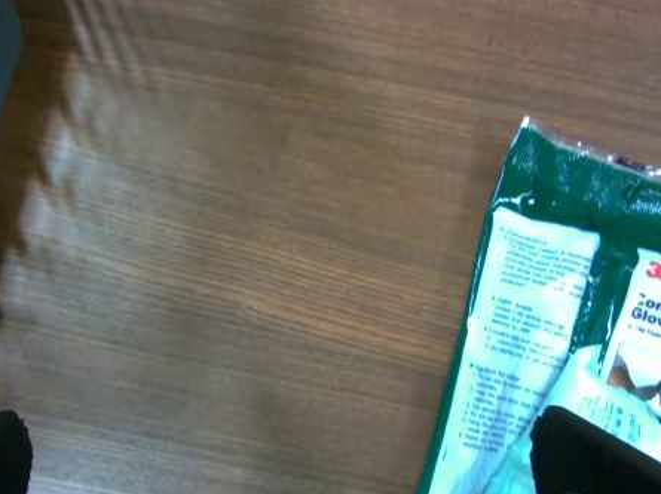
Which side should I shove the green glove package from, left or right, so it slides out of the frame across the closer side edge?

left

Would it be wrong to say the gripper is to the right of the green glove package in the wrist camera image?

yes

